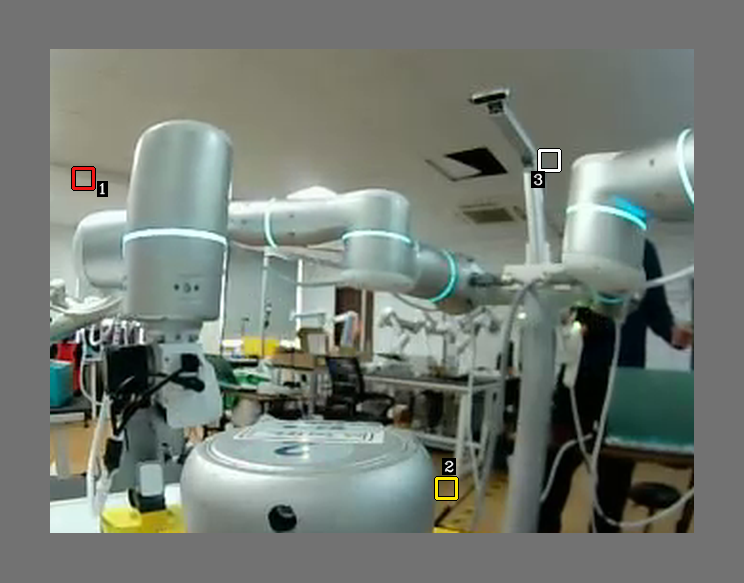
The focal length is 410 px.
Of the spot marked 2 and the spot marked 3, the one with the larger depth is the spot marked 3.
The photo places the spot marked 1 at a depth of 3.03 m.
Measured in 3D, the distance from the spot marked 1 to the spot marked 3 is 4.14 m.
